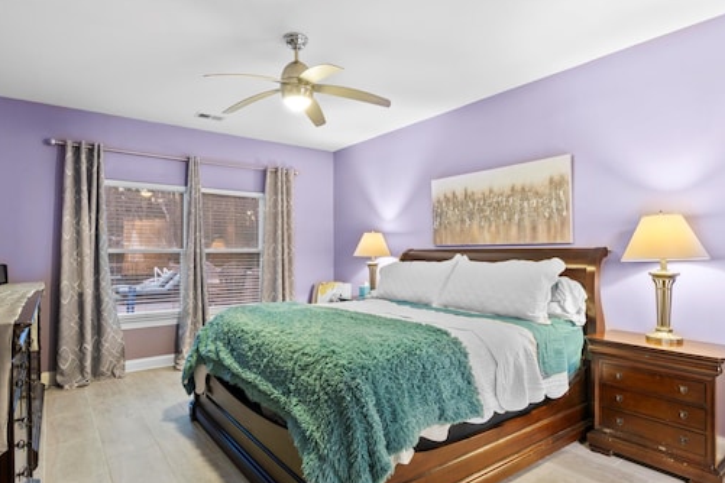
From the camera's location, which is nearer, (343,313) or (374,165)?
(343,313)

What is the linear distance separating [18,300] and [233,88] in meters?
2.32

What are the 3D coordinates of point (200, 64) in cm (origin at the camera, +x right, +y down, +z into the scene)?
(-117, -127, 321)

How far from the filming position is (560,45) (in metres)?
2.92

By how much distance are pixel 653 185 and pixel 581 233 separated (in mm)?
576

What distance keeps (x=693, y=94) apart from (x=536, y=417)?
2195mm

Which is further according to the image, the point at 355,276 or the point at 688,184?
the point at 355,276

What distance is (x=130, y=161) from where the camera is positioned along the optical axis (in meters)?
4.57

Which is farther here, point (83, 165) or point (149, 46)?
point (83, 165)

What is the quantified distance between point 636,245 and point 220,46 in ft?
9.51

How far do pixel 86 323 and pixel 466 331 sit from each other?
360 cm

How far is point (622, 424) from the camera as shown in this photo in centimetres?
261

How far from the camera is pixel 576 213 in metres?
3.30

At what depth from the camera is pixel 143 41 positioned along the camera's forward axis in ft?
9.43

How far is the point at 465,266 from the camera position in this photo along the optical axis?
137 inches

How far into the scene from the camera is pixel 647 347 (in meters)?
2.48

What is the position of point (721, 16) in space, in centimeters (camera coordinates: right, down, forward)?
(211, -132, 258)

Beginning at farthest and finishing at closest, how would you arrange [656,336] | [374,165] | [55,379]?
[374,165] > [55,379] > [656,336]

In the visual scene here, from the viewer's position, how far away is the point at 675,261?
2.66 meters

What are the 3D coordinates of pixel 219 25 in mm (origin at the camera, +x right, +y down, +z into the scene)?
(-851, -1286, 2658)

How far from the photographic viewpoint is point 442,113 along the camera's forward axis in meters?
4.39

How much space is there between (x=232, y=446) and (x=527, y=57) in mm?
3198

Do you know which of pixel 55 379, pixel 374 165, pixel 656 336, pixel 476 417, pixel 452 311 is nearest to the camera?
pixel 476 417
